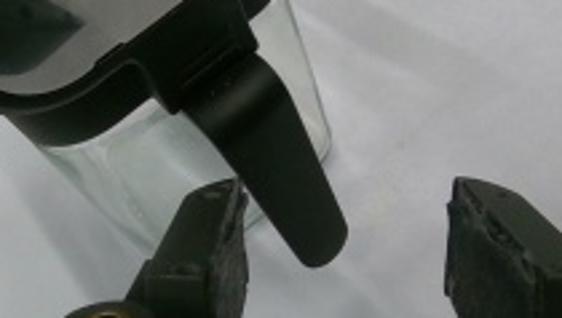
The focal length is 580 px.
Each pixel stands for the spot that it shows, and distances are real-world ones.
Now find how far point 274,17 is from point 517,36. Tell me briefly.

The 3D distance between point 517,36 and point 274,17 comes to 104 mm.

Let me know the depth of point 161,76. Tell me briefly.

Looking through the camera, point 161,76 is about 108 mm away.

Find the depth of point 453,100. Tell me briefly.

The camera's distance to point 453,100 comes out to 192 mm.

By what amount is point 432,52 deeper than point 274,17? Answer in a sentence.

With point 274,17 set to zero depth, point 432,52 sits at 67 mm.

